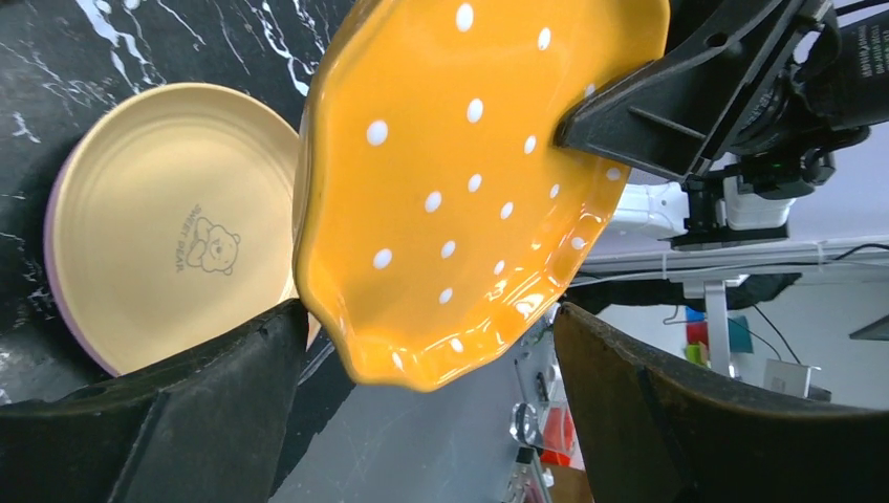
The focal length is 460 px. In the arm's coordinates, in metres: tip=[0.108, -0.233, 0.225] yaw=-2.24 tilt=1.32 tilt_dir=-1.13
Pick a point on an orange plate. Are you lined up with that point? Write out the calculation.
Orange plate: at (458, 215)
Spot straight below the gripper: (372, 311)
Offset right in the picture: about 0.020 m
Offset up in the picture: about 0.038 m
Picture right, in the arm's axes = (cos(yaw), sin(yaw)) = (cos(-2.24), sin(-2.24)) = (-0.620, -0.784)
Picture up, in the arm's axes = (-sin(yaw), cos(yaw)) = (0.784, -0.620)
Move = offset right * picture right + offset up * picture up = 0.020 * (-0.620, -0.784) + 0.038 * (0.784, -0.620) = (0.017, -0.039) m
Goal = tip + move = (0.108, -0.233) + (0.017, -0.039) = (0.125, -0.272) m
Distance to move = sqrt(0.017^2 + (-0.039)^2) = 0.043 m
Lined up (within 0.02 m)? 0.043 >= 0.02, so no
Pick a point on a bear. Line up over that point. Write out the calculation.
Bear: at (214, 243)
Spot straight below the gripper: (372, 311)
Offset right in the picture: about 0.057 m, ignoring height (the point only appears left of the landing spot because of the viewpoint)
Offset up in the picture: about 0.052 m
Picture right, in the arm's axes = (cos(yaw), sin(yaw)) = (cos(-2.24), sin(-2.24)) = (-0.620, -0.784)
Picture up, in the arm's axes = (-sin(yaw), cos(yaw)) = (0.784, -0.620)
Move = offset right * picture right + offset up * picture up = 0.057 * (-0.620, -0.784) + 0.052 * (0.784, -0.620) = (0.005, -0.077) m
Goal = tip + move = (0.108, -0.233) + (0.005, -0.077) = (0.113, -0.310) m
Distance to move = sqrt(0.005^2 + (-0.077)^2) = 0.077 m
Lined up before the move (within 0.02 m)? 0.077 >= 0.02, so no
